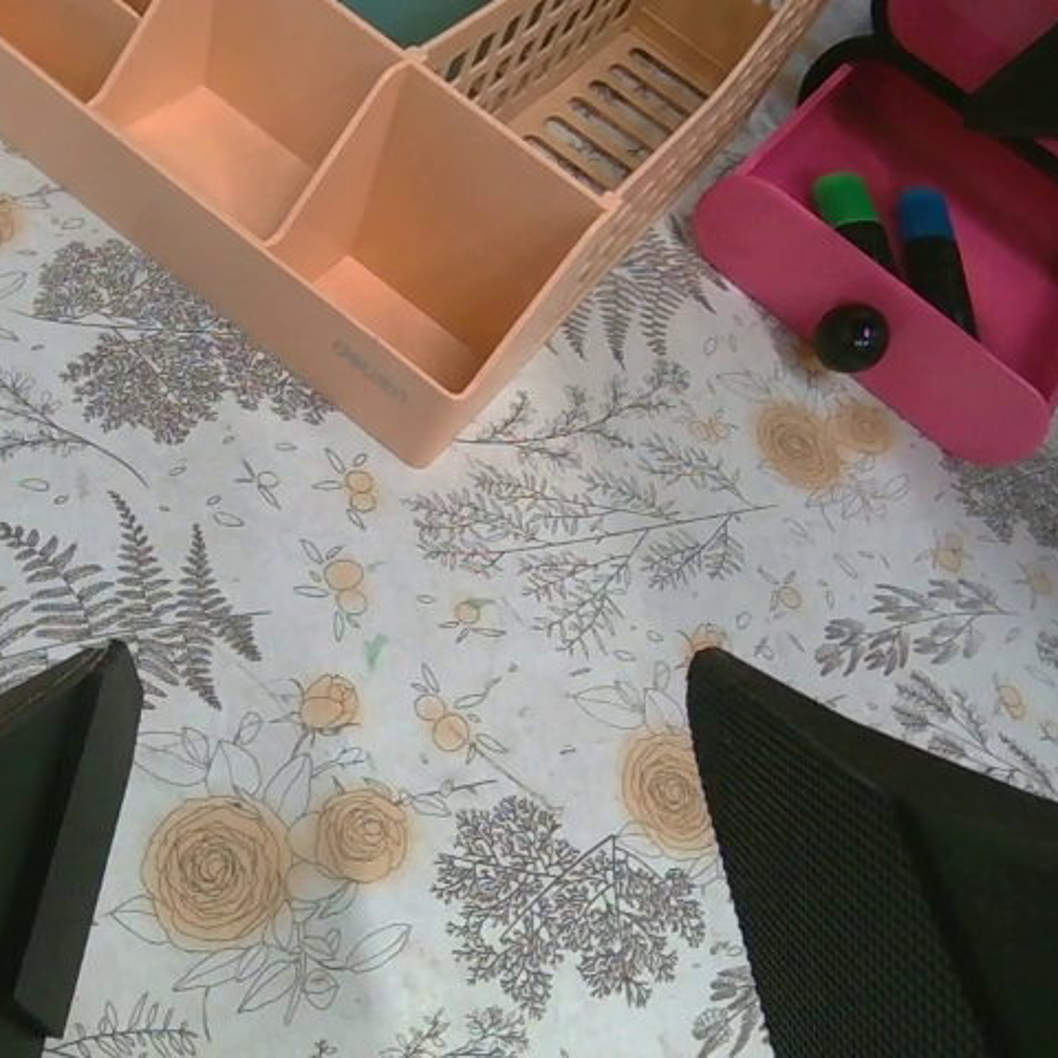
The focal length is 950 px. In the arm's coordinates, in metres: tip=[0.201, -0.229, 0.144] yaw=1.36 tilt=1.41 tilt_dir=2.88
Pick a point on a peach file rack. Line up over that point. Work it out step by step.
Peach file rack: pixel (393, 197)
Going straight down, the gripper lands at: (262, 842)
Error right in the picture: about 0.021 m
Error up in the picture: about 0.219 m
Picture right, in the arm's axes = (cos(yaw), sin(yaw)) = (cos(1.36), sin(1.36)) = (0.209, 0.978)
Picture up, in the arm's axes = (-sin(yaw), cos(yaw)) = (-0.978, 0.209)
Move = error right * picture right + error up * picture up = 0.021 * (0.209, 0.978) + 0.219 * (-0.978, 0.209) = (-0.210, 0.066) m
Target = tip + move = (0.201, -0.229) + (-0.210, 0.066) = (-0.009, -0.163) m
Distance to move = sqrt((-0.210)^2 + 0.066^2) = 0.220 m
Lined up to begin with (within 0.02 m)? 0.220 >= 0.02, so no
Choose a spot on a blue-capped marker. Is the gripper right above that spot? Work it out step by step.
Blue-capped marker: pixel (926, 230)
Going straight down, the gripper lands at: (262, 842)
Error right in the picture: about 0.293 m
Error up in the picture: about 0.306 m
Picture right, in the arm's axes = (cos(yaw), sin(yaw)) = (cos(1.36), sin(1.36)) = (0.209, 0.978)
Picture up, in the arm's axes = (-sin(yaw), cos(yaw)) = (-0.978, 0.209)
Move = error right * picture right + error up * picture up = 0.293 * (0.209, 0.978) + 0.306 * (-0.978, 0.209) = (-0.238, 0.351) m
Target = tip + move = (0.201, -0.229) + (-0.238, 0.351) = (-0.037, 0.122) m
Distance to move = sqrt((-0.238)^2 + 0.351^2) = 0.424 m
Lined up (within 0.02 m)? 0.424 >= 0.02, so no
